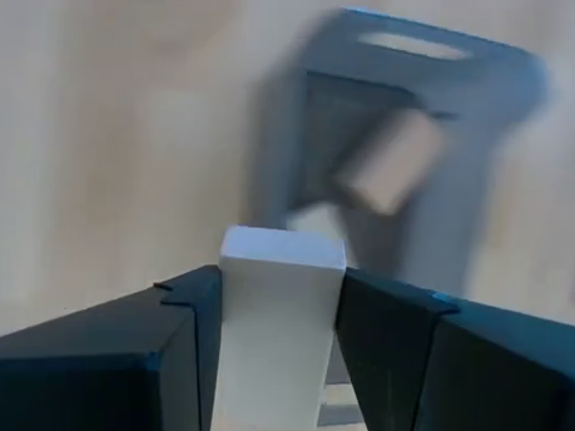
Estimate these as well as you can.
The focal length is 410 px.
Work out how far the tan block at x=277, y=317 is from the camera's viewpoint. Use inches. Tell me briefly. Around 4.0 inches.
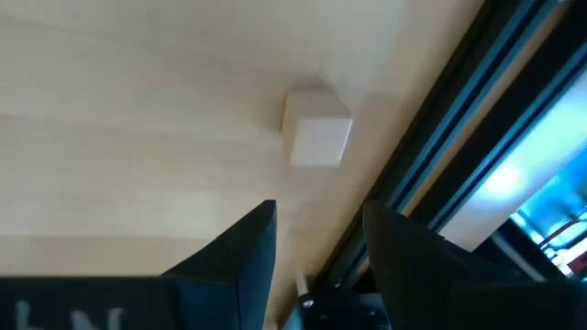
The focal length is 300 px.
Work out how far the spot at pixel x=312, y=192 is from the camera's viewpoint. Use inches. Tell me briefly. Around 8.3 inches.
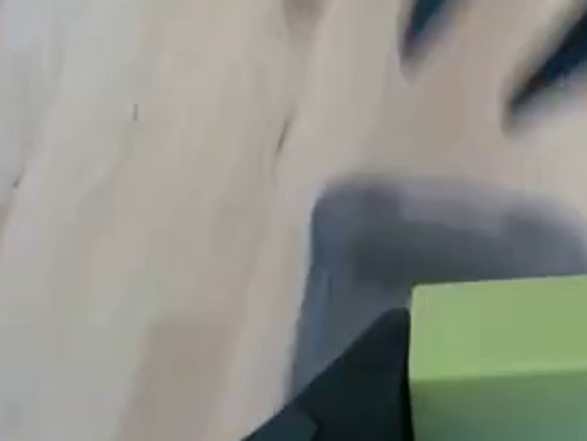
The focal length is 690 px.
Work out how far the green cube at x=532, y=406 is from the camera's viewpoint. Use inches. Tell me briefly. Around 3.0 inches.
